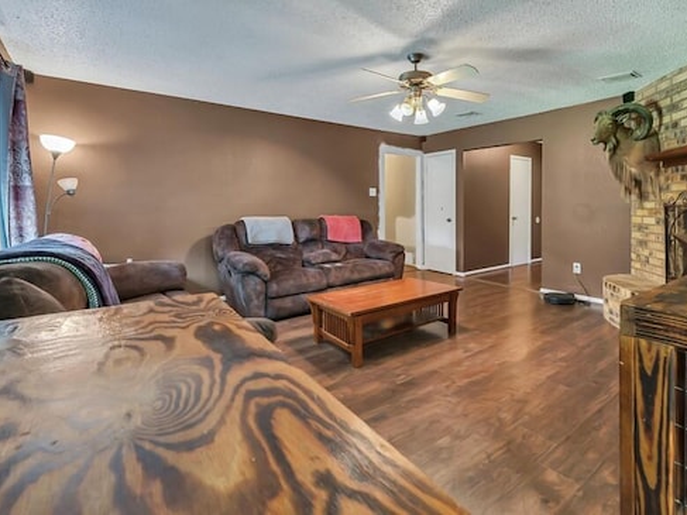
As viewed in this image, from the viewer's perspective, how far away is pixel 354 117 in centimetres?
515

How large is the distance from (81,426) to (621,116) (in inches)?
169

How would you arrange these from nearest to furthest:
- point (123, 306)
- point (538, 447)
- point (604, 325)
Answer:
point (123, 306)
point (538, 447)
point (604, 325)

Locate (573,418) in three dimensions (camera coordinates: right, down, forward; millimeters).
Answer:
(1186, 828, 1986)

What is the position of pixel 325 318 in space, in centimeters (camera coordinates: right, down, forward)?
(-13, 48, 321)

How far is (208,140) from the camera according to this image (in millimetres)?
4572

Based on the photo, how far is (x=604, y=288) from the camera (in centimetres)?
365

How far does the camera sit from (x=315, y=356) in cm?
300

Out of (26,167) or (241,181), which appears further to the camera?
(241,181)

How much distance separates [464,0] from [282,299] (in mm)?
2804

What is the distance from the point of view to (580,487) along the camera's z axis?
59.6 inches

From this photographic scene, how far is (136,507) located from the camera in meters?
0.37

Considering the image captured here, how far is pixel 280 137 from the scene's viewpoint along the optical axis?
16.5 feet

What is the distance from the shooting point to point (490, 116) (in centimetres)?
501

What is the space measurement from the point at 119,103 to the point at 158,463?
447 centimetres

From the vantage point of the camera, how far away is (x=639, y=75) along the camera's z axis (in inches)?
131

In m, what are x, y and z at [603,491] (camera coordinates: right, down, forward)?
(1.00, 0.90, 1.48)

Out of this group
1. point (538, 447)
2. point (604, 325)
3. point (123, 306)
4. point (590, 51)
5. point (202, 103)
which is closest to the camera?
point (123, 306)

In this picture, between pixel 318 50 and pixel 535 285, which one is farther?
pixel 535 285

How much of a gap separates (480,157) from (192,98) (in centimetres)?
409

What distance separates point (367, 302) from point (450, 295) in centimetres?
77

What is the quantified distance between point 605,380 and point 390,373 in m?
1.35

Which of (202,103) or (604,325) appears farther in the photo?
(202,103)
